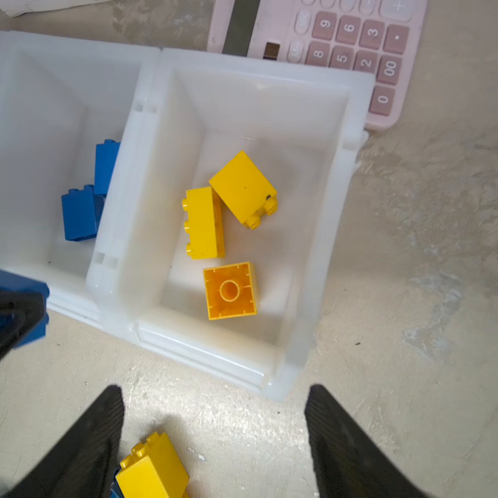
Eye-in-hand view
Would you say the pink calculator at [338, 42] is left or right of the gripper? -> right
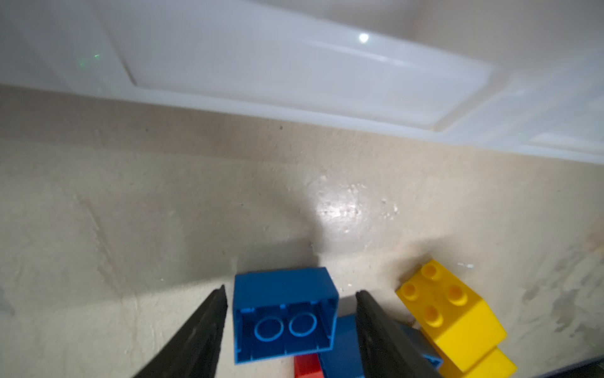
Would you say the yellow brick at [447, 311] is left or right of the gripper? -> right
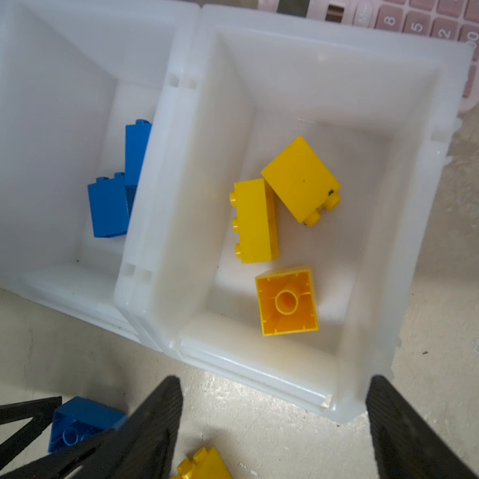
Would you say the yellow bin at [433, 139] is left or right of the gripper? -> right
